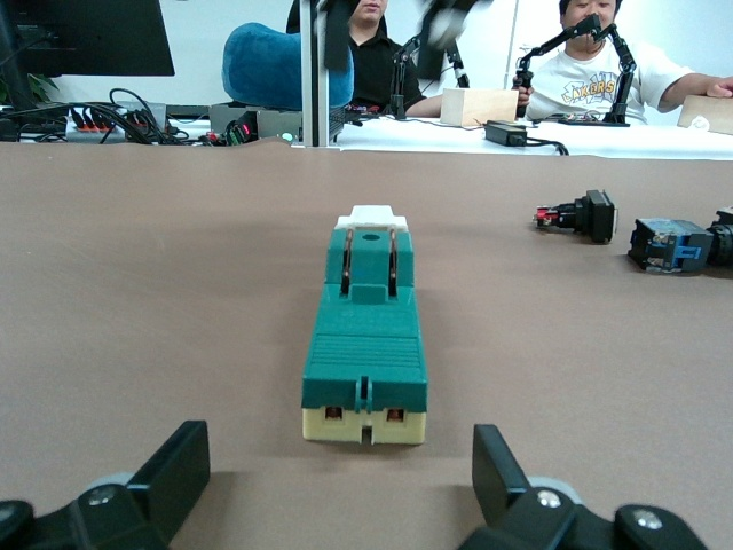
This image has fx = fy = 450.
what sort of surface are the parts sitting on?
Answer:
a plain brown tabletop
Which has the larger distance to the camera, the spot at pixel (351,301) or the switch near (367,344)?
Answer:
the spot at pixel (351,301)
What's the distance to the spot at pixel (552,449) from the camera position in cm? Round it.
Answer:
~16 cm
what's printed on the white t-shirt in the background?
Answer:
it has some arched lettering that looks like a team logo.
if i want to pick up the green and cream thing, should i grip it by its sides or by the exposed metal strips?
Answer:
sides
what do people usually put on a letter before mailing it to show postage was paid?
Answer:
a stamp
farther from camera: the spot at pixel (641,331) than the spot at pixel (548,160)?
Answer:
no
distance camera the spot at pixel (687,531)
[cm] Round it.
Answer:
~9 cm
